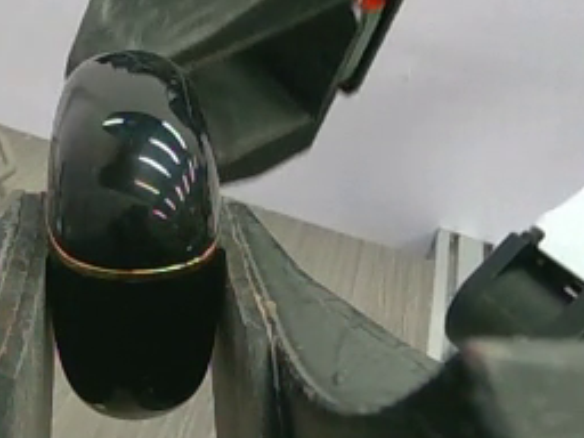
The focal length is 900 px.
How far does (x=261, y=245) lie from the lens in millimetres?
119

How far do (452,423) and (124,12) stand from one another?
15.5 cm

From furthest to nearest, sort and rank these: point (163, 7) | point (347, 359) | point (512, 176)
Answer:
point (512, 176), point (163, 7), point (347, 359)

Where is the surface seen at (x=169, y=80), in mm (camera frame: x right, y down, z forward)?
(-17, -19, 124)

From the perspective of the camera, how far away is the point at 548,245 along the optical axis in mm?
490

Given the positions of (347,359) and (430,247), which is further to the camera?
(430,247)

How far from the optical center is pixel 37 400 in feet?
0.36

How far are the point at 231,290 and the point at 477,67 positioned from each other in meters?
0.69

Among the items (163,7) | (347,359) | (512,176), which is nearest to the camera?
(347,359)

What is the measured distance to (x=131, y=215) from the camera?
107mm

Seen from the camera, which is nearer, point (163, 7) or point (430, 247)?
point (163, 7)

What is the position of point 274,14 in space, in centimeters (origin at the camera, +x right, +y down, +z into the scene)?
(-0.4, -4.4, 19.3)

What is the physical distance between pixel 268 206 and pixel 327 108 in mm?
605

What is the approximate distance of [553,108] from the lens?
772 millimetres

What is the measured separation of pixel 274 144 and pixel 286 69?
2.2 centimetres

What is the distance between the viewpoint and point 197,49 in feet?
0.60

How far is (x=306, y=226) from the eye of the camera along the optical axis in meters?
0.79

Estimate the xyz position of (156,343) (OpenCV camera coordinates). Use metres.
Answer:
(-0.018, 0.016, 0.116)

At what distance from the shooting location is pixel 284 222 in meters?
0.79

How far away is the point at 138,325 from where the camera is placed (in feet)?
0.37

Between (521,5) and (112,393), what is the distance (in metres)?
0.68

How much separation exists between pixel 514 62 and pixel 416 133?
10.1 centimetres
